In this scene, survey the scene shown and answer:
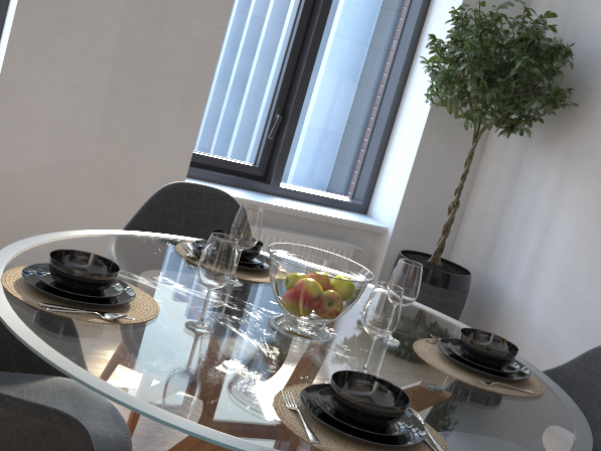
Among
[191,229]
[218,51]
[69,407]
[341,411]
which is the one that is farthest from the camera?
[218,51]

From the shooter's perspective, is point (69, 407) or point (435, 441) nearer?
point (435, 441)

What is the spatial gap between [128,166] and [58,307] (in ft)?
8.70

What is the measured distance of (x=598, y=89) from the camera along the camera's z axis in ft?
14.8

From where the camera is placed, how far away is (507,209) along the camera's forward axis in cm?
502

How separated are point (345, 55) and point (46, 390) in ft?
11.5

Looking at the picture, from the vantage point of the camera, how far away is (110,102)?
438 cm

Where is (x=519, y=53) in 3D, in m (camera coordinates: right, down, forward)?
(1.08, -0.84, 4.32)

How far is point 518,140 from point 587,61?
2.00ft

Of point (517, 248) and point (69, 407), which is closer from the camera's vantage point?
point (69, 407)

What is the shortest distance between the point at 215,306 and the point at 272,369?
37 cm

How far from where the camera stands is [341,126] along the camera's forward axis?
5.42 metres

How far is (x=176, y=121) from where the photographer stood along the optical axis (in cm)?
453

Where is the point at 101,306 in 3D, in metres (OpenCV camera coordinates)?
(-0.43, 0.18, 1.97)

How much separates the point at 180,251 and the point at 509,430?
114 cm

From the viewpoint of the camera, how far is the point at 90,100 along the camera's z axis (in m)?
4.34

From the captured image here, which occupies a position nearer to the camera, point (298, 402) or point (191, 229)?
point (298, 402)

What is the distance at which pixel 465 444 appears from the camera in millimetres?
1826

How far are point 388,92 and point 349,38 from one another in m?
0.41

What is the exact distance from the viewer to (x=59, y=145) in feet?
14.3

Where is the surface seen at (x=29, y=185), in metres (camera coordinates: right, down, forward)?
(-1.31, -0.19, 4.35)

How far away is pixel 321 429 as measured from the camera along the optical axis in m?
1.69

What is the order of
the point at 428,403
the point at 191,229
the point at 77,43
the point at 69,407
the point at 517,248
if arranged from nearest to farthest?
the point at 428,403 → the point at 69,407 → the point at 191,229 → the point at 77,43 → the point at 517,248
